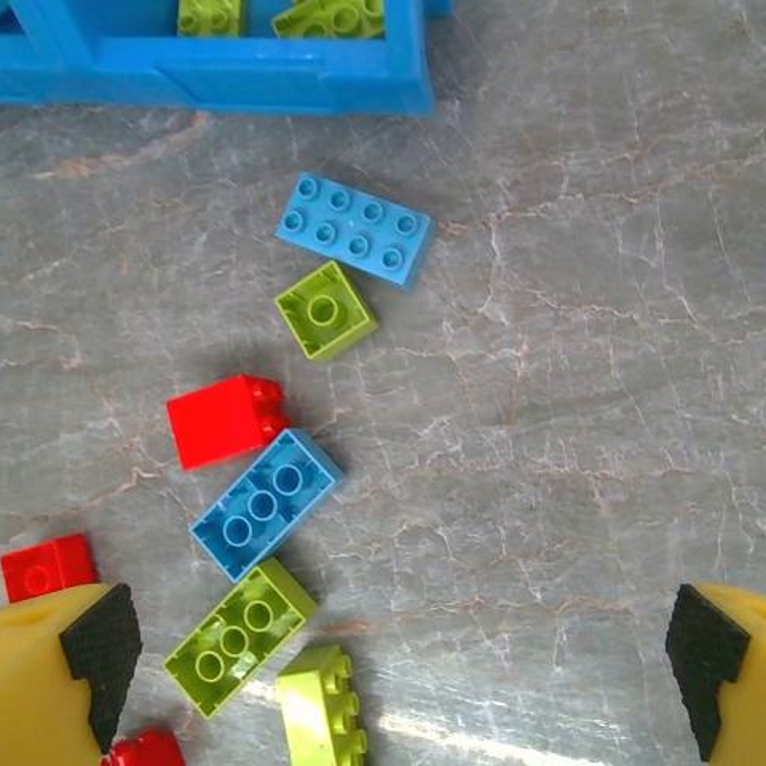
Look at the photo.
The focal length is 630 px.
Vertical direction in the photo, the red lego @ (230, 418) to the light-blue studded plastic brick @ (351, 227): up.
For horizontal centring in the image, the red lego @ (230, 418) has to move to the right.
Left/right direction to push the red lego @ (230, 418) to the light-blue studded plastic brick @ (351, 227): right.
